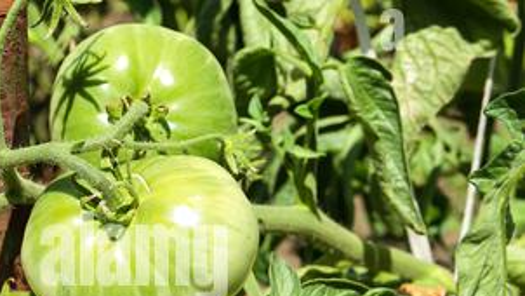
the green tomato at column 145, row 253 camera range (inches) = 25
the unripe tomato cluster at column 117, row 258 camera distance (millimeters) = 640
